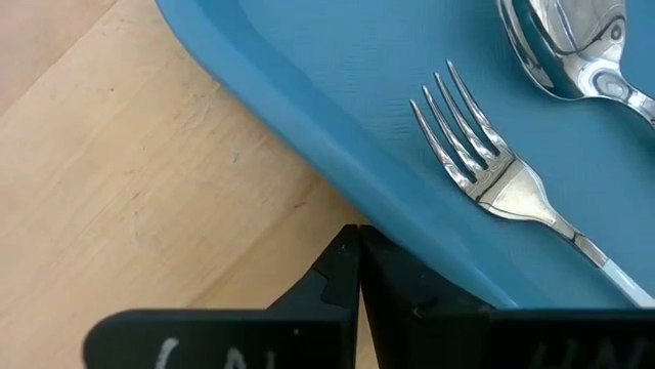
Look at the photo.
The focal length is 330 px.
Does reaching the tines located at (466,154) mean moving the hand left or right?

Right.

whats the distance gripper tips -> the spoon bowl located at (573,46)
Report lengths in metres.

0.087 metres.

